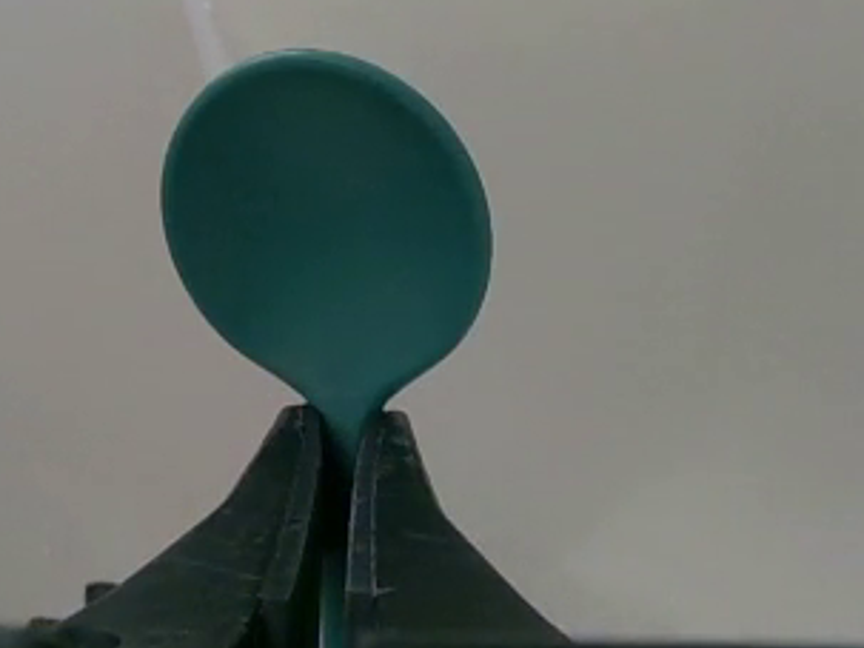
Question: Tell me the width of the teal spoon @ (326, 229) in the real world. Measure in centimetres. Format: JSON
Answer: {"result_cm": 4.4}

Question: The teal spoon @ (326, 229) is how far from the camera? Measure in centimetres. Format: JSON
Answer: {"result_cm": 13.9}

